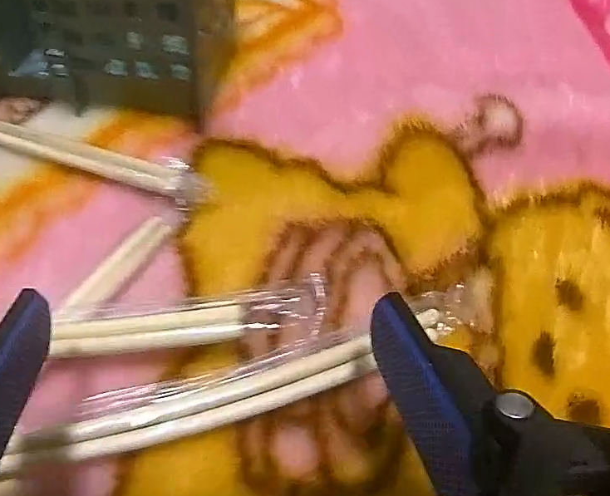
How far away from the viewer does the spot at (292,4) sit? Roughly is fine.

261 millimeters

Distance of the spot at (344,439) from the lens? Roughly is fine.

146 millimeters

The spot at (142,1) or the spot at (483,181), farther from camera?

The spot at (483,181)

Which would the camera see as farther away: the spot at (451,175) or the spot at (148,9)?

The spot at (451,175)

